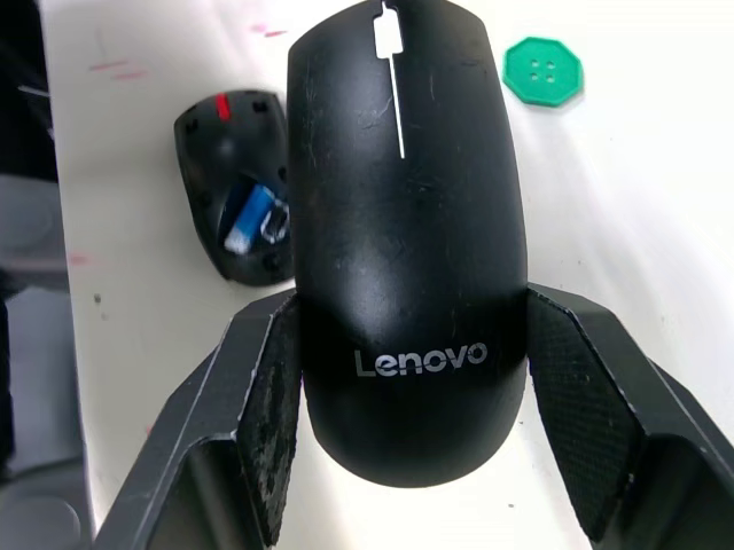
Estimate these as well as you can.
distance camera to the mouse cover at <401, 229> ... 85 millimetres
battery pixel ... <249, 219>
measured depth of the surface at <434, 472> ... 88 millimetres
